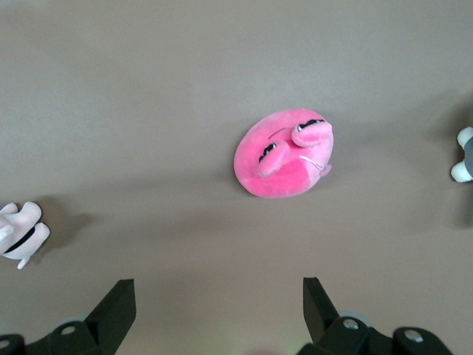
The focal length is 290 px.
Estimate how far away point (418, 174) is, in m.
0.596
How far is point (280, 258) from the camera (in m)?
0.638
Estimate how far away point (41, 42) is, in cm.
57.5
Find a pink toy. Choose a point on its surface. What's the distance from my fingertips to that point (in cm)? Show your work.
Where the fingertips would meet: pixel (219, 282), depth ≈ 16.4 cm
Pink toy: pixel (283, 154), depth ≈ 42.7 cm
Ahead = object depth - fingertip depth = 42.7 - 16.4 = 26.3 cm
Right of the fingertips ≈ 7.8 cm
Down from the fingertips ≈ -9.5 cm
Total distance = √(ahead² + right² + down²) = √(26.3² + 7.8² + (-9.5)²) = 29.0 cm
